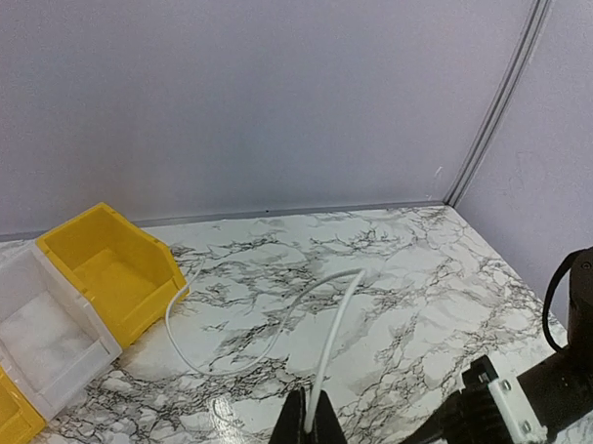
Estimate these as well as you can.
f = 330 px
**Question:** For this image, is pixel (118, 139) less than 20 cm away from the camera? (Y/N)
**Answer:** N

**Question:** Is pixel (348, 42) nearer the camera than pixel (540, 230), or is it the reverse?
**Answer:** pixel (348, 42)

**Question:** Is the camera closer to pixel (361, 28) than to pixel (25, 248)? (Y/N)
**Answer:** N

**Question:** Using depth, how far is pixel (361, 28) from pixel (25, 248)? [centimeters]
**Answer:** 58.3 cm

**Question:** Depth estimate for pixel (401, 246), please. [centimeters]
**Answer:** 62.8 cm

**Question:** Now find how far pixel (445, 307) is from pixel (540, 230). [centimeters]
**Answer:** 37.1 cm

